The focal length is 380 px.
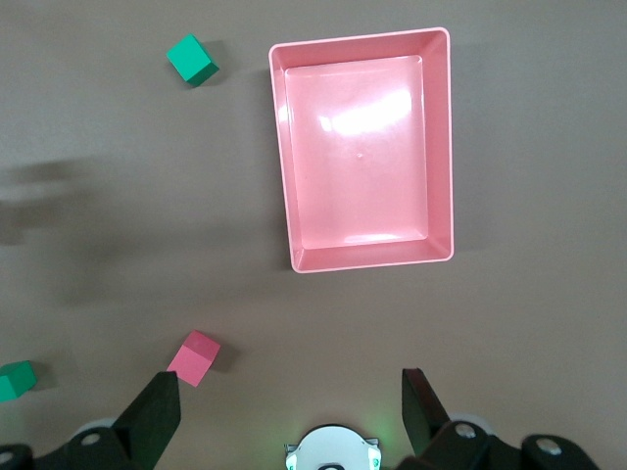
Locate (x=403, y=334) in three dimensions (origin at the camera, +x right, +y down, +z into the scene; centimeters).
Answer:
(16.2, 18.1, 70.0)

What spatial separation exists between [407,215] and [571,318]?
0.36 meters

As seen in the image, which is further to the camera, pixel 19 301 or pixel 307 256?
pixel 19 301

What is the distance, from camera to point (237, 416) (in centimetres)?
74.7

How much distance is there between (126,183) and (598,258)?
0.83 metres

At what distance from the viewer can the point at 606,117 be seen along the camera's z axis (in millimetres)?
606

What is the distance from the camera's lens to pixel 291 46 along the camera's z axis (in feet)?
1.67

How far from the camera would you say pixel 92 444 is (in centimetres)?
10.0

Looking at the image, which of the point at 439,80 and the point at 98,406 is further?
the point at 98,406

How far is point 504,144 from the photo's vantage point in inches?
24.38

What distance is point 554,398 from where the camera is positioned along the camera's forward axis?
0.72 meters

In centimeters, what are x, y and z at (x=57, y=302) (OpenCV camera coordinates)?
(-48.0, 12.2, 69.8)

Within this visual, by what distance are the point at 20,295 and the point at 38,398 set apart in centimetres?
21.8

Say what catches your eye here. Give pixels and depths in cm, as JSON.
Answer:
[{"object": "glossy pink plastic tray", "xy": [440, 148], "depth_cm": 56.4}]

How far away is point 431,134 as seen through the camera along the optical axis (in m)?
0.59

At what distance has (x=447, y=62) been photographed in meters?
0.51

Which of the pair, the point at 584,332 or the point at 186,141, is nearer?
the point at 186,141

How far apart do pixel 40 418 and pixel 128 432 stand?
87.0 cm
